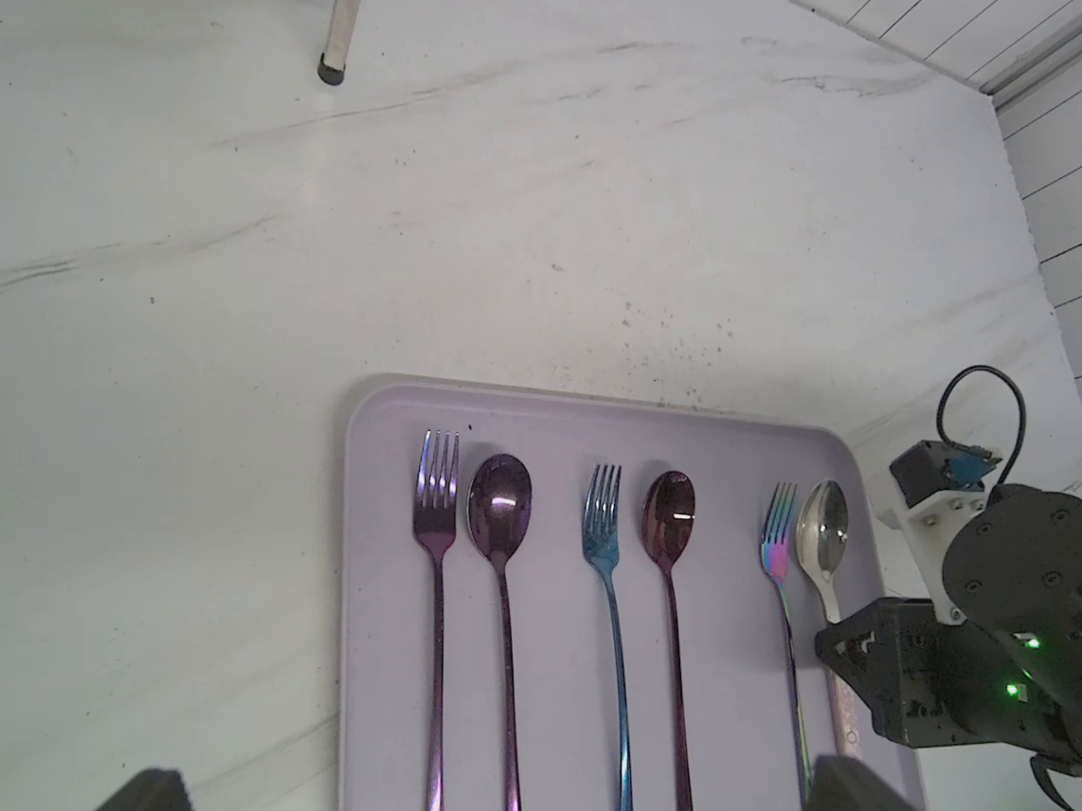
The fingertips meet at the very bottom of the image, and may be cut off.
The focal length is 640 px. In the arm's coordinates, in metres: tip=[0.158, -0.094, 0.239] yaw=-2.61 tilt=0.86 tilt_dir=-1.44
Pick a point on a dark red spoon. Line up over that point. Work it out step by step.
Dark red spoon: pixel (671, 509)
Spot straight below the gripper: (256, 687)
Error right in the image ≈ 0.229 m
Error up in the image ≈ 0.090 m
Image right, in the arm's axes = (cos(yaw), sin(yaw)) = (cos(-2.61), sin(-2.61)) = (-0.862, -0.507)
Image up, in the arm's axes = (-sin(yaw), cos(yaw)) = (0.507, -0.862)
Move = error right × image right + error up × image up = 0.229 × (-0.862, -0.507) + 0.090 × (0.507, -0.862) = (-0.152, -0.194) m
New position = tip + move = (0.158, -0.094) + (-0.152, -0.194) = (0.006, -0.288) m
Length of the move = √((-0.152)² + (-0.194)²) = 0.246 m
Already lined up (within 0.02 m)? 0.246 ≥ 0.02, so no
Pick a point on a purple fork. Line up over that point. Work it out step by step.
Purple fork: pixel (439, 528)
Spot straight below the gripper: (256, 687)
Error right in the image ≈ 0.086 m
Error up in the image ≈ 0.073 m
Image right, in the arm's axes = (cos(yaw), sin(yaw)) = (cos(-2.61), sin(-2.61)) = (-0.862, -0.507)
Image up, in the arm's axes = (-sin(yaw), cos(yaw)) = (0.507, -0.862)
Move = error right × image right + error up × image up = 0.086 × (-0.862, -0.507) + 0.073 × (0.507, -0.862) = (-0.037, -0.107) m
New position = tip + move = (0.158, -0.094) + (-0.037, -0.107) = (0.121, -0.201) m
Length of the move = √((-0.037)² + (-0.107)²) = 0.113 m
Already lined up (within 0.02 m)? 0.113 ≥ 0.02, so no
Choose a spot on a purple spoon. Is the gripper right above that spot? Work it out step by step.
Purple spoon: pixel (500, 499)
Spot straight below the gripper: (256, 687)
Error right in the image ≈ 0.115 m
Error up in the image ≈ 0.087 m
Image right, in the arm's axes = (cos(yaw), sin(yaw)) = (cos(-2.61), sin(-2.61)) = (-0.862, -0.507)
Image up, in the arm's axes = (-sin(yaw), cos(yaw)) = (0.507, -0.862)
Move = error right × image right + error up × image up = 0.115 × (-0.862, -0.507) + 0.087 × (0.507, -0.862) = (-0.055, -0.133) m
New position = tip + move = (0.158, -0.094) + (-0.055, -0.133) = (0.103, -0.227) m
Length of the move = √((-0.055)² + (-0.133)²) = 0.144 m
Lined up (within 0.02 m)? 0.144 ≥ 0.02, so no
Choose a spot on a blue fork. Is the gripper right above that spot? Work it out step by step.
Blue fork: pixel (604, 528)
Spot straight below the gripper: (256, 687)
Error right in the image ≈ 0.192 m
Error up in the image ≈ 0.080 m
Image right, in the arm's axes = (cos(yaw), sin(yaw)) = (cos(-2.61), sin(-2.61)) = (-0.862, -0.507)
Image up, in the arm's axes = (-sin(yaw), cos(yaw)) = (0.507, -0.862)
Move = error right × image right + error up × image up = 0.192 × (-0.862, -0.507) + 0.080 × (0.507, -0.862) = (-0.125, -0.166) m
New position = tip + move = (0.158, -0.094) + (-0.125, -0.166) = (0.033, -0.260) m
Length of the move = √((-0.125)² + (-0.166)²) = 0.208 m
Lined up (within 0.02 m)? 0.208 ≥ 0.02, so no
